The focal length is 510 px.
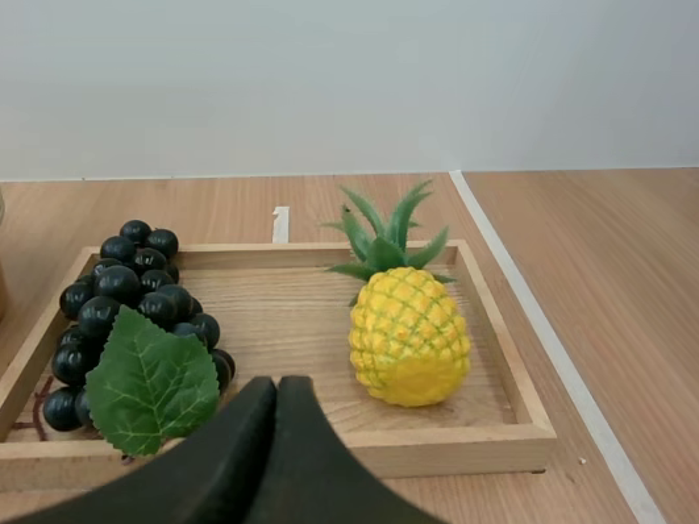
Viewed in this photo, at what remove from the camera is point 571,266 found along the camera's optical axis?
37.2cm

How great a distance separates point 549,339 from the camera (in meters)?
0.311

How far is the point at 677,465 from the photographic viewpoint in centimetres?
24.4

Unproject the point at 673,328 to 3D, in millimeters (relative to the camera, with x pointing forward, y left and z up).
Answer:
(321, -202, -42)

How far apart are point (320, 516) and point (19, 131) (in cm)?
49.9

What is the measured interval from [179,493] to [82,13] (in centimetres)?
43.7

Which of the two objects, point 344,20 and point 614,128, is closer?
point 344,20

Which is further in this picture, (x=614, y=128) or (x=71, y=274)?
(x=614, y=128)

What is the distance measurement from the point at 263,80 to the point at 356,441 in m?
0.320

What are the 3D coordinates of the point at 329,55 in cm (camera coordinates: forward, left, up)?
(42.2, 1.6, 17.1)

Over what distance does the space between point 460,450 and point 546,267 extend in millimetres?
188

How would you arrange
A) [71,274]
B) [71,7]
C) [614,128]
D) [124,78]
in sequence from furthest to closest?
[614,128] > [124,78] > [71,7] > [71,274]

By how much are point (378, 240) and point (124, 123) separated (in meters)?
0.291

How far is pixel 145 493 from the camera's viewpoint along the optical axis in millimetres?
60

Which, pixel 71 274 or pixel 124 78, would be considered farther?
pixel 124 78

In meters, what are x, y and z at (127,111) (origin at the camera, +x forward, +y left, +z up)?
(0.435, 0.193, 0.131)

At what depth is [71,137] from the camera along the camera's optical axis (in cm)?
44.4

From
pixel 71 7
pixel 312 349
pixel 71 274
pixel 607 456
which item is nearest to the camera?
pixel 607 456

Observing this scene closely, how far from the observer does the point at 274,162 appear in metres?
0.473

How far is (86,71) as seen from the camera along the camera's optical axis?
414 mm

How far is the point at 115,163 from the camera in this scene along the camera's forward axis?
46.3cm

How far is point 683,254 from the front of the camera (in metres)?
0.386
